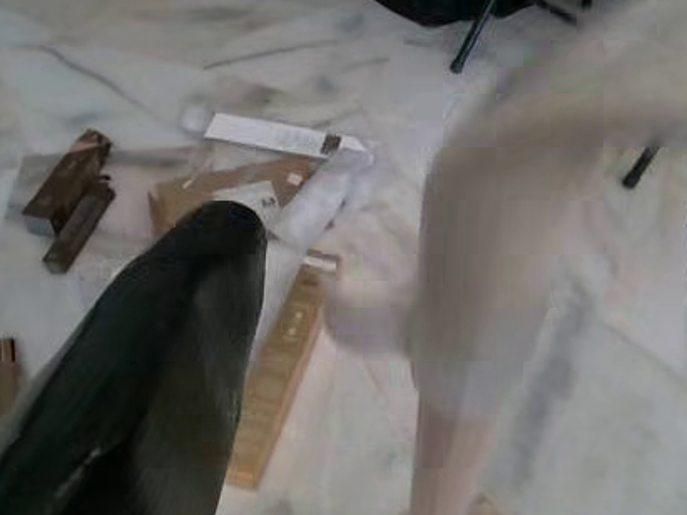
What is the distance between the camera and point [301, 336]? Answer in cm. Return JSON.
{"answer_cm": 84.9}
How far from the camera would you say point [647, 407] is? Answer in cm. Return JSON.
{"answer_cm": 83.5}
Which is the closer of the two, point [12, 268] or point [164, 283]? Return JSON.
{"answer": "point [164, 283]"}
